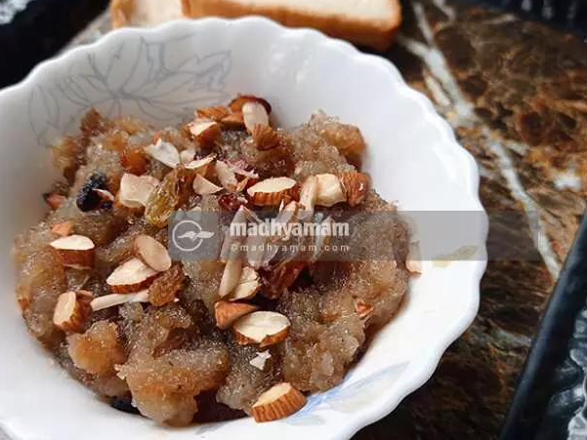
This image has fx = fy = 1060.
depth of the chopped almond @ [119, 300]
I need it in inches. 8.7 in
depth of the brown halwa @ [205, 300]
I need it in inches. 8.6 in
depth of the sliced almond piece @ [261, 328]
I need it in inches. 8.4 in
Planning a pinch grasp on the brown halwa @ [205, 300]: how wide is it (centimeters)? 8.1 cm
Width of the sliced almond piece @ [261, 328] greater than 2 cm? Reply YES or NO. NO
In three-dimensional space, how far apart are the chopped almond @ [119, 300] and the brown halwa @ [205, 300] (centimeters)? 1.8 cm
